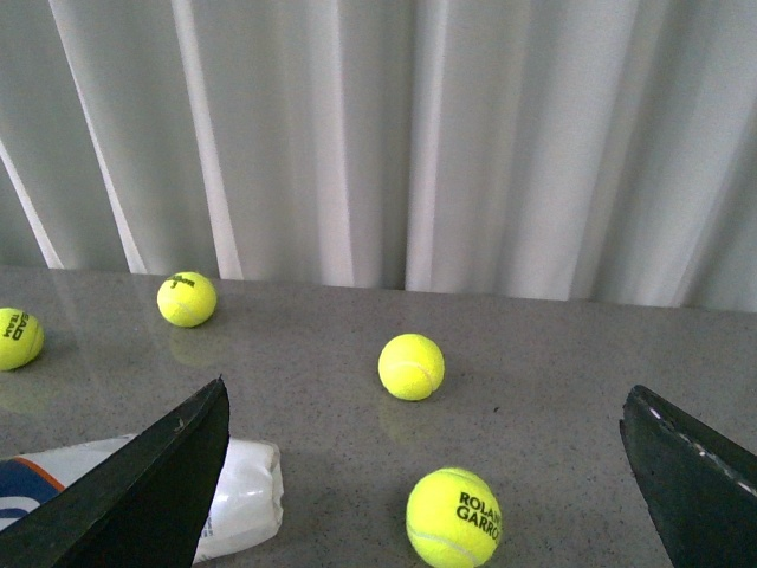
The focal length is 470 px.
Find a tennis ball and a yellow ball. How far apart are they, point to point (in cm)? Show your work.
Tennis ball: pixel (453, 509), depth ≈ 30.9 cm
Yellow ball: pixel (187, 298), depth ≈ 57.2 cm
Offset in the image plane ≈ 31.2 cm
Depth offset = 57.2 − 30.9 = 26.3 cm
Distance = √(offset in the image plane² + depth offset²) = √(31.2² + 26.3²) = 40.8 cm
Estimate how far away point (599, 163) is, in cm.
56.3
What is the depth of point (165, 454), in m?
0.075
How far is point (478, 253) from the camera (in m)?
0.677
